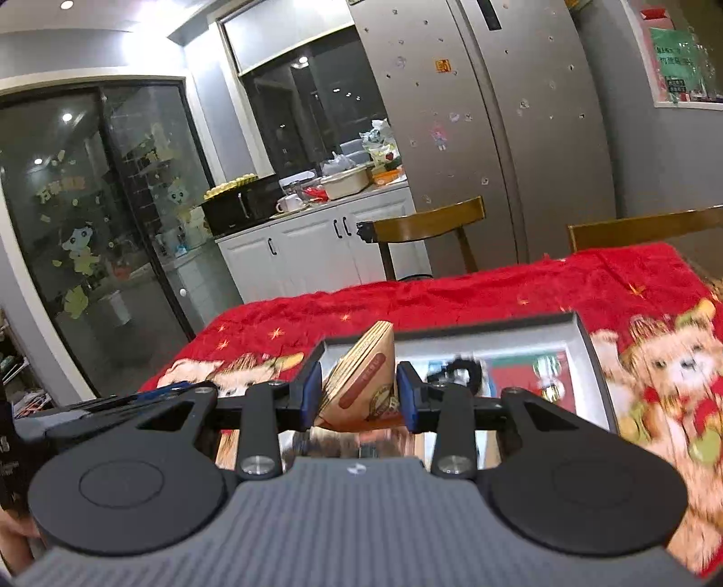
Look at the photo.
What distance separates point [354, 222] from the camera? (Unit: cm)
Its depth is about 185.8 cm.
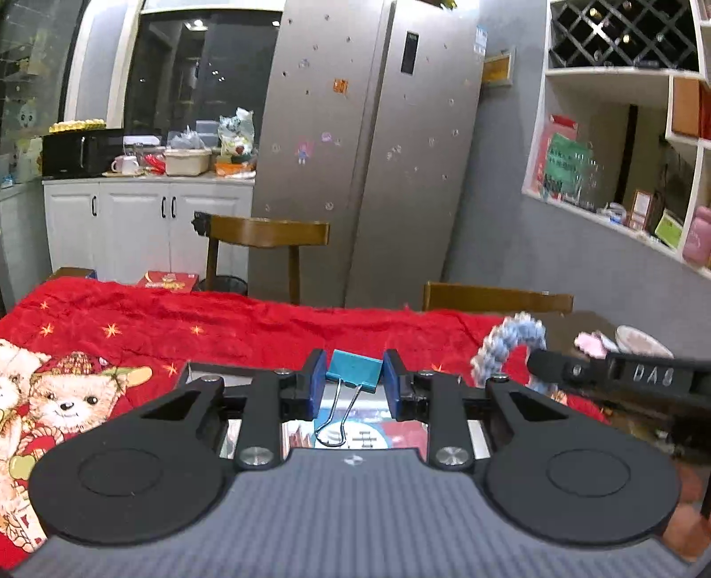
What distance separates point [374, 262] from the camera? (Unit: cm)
Its depth is about 149.6 cm.
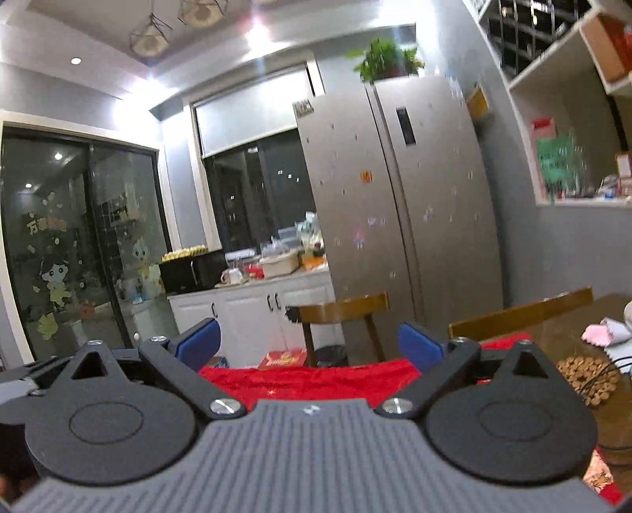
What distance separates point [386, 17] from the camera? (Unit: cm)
Its depth is about 175.0 cm.
